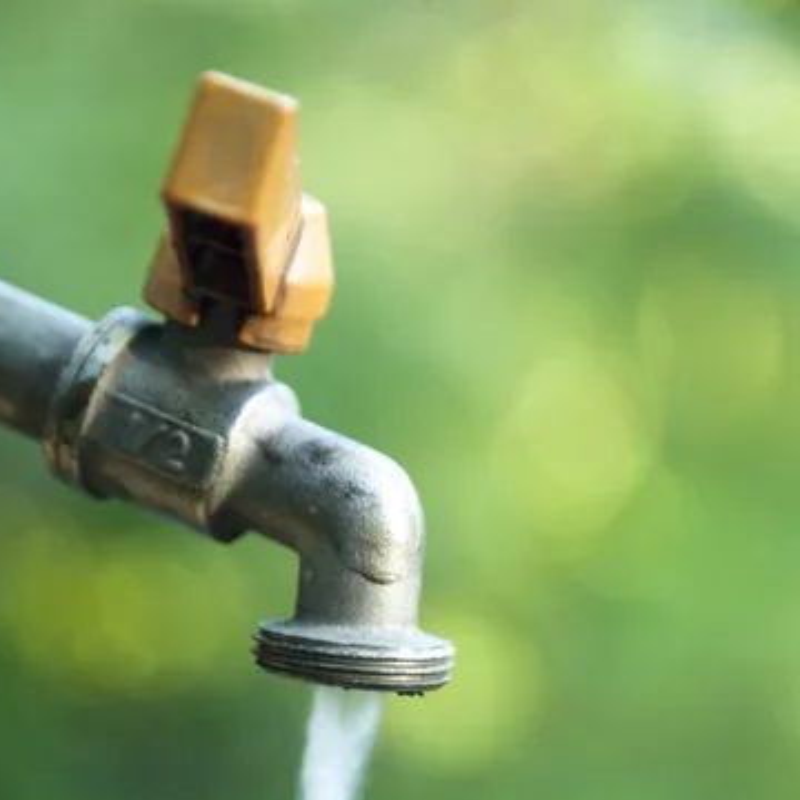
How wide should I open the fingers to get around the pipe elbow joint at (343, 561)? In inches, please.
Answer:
1.0
